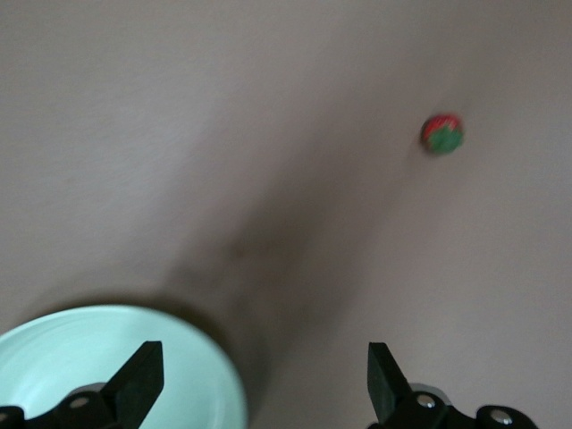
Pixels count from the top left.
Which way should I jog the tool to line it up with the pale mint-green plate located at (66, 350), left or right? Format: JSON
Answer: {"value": "left"}
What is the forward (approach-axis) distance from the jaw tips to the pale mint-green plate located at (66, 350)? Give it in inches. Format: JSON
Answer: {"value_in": 3.0}
